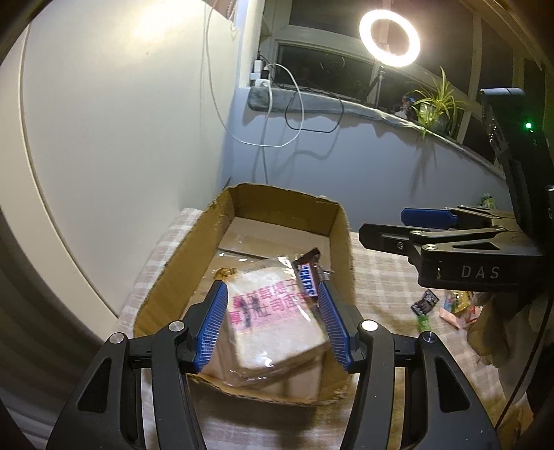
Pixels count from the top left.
[request] Report the depth value at the spot at (229, 67). [metres] Leave out the unit.
[reply] 0.440
[request] Estimate the real-world distance between the spot at (314, 179) and the spot at (148, 313). [metres] Leave out the unit.
[reply] 0.682
[request] So how far is the spot at (225, 175) from the spot at (229, 67) in metres? Leave out the unit.
[reply] 0.347
[request] The spot at (366, 140) or the spot at (316, 69), which one's closer?
[reply] spot at (366, 140)
[request] I'm trying to figure out if the spot at (232, 124) or the spot at (148, 313) is closer to the camera. Which?
[reply] spot at (148, 313)
[request] Report the depth value at the spot at (225, 175). [metres] Leave out the unit.
[reply] 0.670
